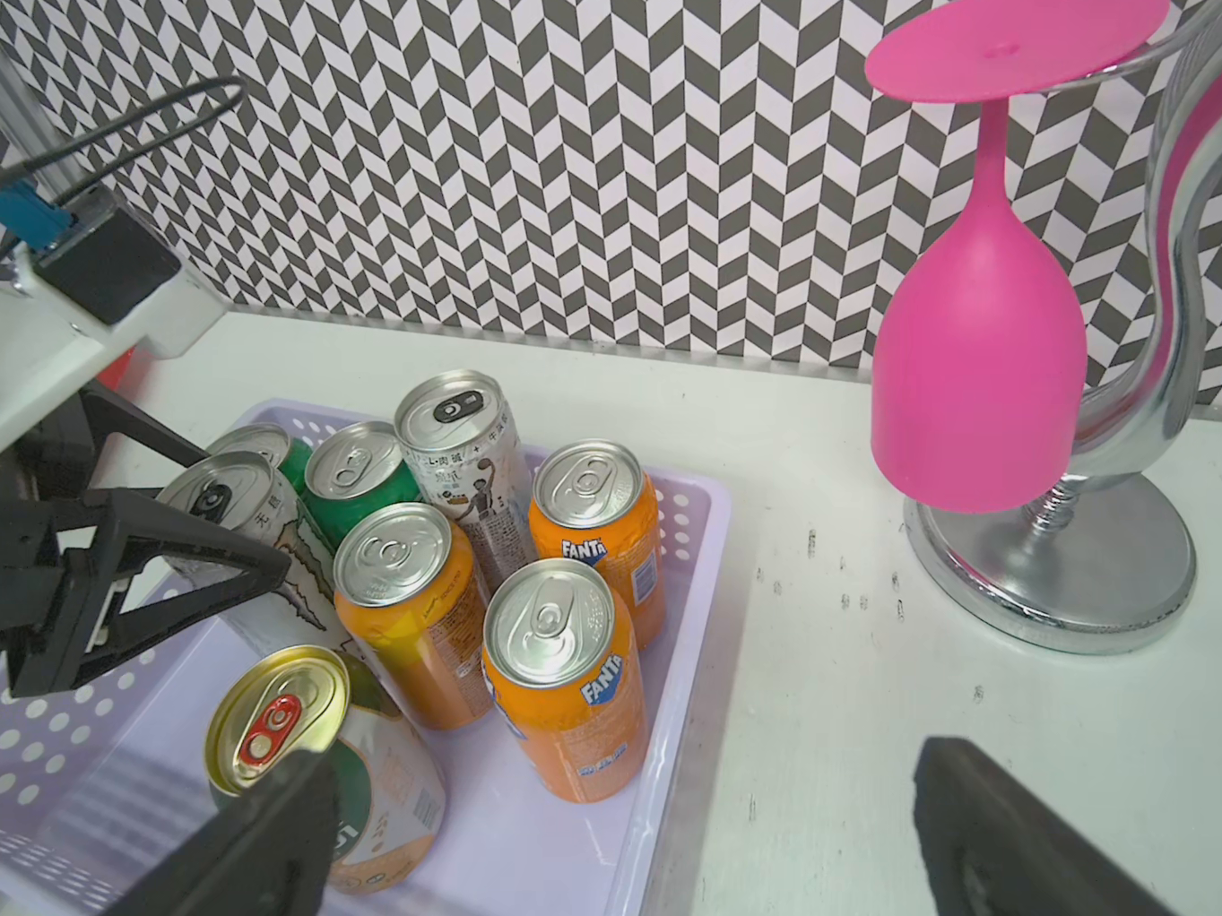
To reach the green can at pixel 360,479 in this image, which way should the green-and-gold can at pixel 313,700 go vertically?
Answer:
up
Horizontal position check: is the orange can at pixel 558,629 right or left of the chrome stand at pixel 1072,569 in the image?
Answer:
left
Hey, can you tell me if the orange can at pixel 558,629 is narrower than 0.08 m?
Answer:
yes
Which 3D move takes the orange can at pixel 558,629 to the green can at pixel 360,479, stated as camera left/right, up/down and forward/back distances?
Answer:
0.106 m to the left, 0.049 m up, 0.071 m forward
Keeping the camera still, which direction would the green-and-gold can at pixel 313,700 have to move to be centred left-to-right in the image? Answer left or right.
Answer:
right
